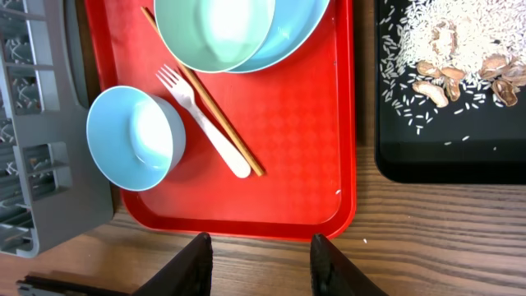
Q1. remaining end effector advance to the red tray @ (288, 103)?
A1. 20.9 cm

Q2. The red tray, relative to the gripper: left side or right side?
A2. Right

